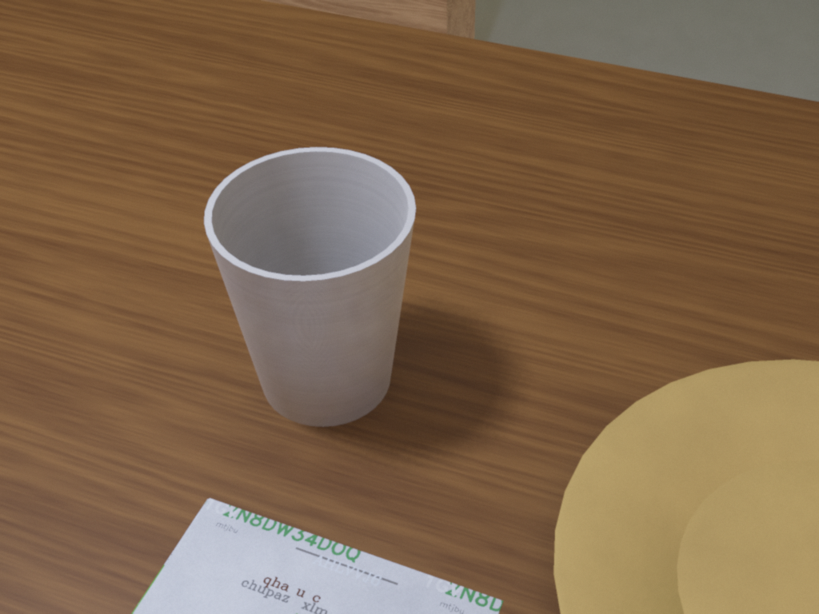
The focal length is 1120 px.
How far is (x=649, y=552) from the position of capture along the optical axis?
1.499ft

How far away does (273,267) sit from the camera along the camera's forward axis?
1.717ft

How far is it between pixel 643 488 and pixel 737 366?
8.5cm

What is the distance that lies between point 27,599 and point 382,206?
22.1 cm

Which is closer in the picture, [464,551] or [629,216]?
[464,551]

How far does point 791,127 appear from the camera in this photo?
68.3 centimetres

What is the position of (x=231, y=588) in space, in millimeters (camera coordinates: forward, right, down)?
(440, -70, 110)

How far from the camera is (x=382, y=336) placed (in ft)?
1.596

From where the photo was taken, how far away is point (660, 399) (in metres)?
0.507

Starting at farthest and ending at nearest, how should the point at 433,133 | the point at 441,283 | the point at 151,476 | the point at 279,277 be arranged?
the point at 433,133
the point at 441,283
the point at 151,476
the point at 279,277

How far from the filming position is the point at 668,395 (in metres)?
0.509

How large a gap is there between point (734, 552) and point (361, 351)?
17.6cm

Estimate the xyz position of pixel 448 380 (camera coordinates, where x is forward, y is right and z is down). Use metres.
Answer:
(0.537, 0.019, 0.035)

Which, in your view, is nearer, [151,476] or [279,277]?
[279,277]

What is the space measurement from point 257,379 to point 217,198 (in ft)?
0.340

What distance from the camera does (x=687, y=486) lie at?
48.2 cm

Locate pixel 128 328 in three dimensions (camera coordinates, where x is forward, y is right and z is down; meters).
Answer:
(0.566, -0.142, 0.011)

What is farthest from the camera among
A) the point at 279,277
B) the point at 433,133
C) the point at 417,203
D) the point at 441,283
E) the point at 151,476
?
the point at 433,133

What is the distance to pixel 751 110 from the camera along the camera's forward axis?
2.284ft

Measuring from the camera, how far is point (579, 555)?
449 millimetres

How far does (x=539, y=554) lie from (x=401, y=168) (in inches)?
10.74

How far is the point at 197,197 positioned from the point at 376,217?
0.174 m

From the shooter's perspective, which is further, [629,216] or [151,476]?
[629,216]
